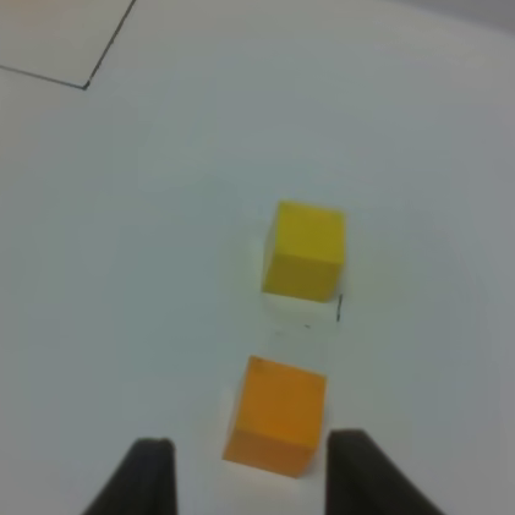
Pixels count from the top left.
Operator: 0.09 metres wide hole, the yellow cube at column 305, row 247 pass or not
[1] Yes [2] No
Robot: 1
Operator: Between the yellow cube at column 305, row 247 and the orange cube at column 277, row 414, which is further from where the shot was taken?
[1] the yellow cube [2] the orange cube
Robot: 1
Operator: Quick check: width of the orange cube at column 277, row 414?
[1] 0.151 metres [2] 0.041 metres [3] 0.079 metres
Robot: 2
